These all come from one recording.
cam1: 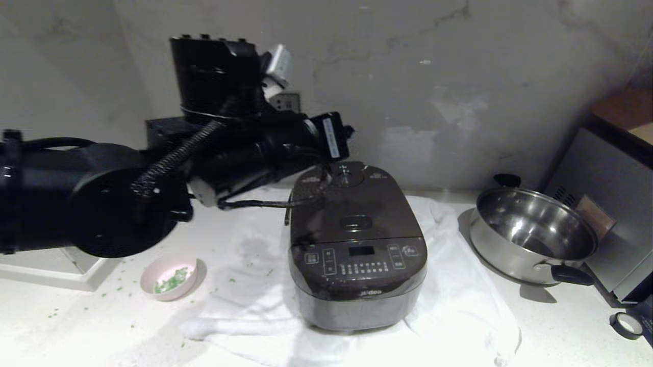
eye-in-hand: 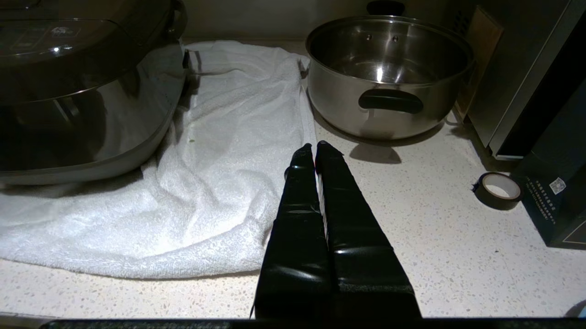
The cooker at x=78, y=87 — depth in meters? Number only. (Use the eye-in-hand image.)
0.288
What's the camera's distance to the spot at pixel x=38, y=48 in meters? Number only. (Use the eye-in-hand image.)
0.271
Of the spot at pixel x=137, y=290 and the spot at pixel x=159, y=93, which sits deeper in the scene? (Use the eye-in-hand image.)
spot at pixel x=159, y=93
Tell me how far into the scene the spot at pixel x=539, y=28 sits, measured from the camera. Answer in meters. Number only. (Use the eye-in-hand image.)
0.339
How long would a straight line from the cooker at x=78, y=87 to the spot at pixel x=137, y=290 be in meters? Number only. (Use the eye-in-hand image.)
0.216
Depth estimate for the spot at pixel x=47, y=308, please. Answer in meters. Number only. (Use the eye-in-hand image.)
0.305
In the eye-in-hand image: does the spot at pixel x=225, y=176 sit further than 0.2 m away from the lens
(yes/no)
Yes
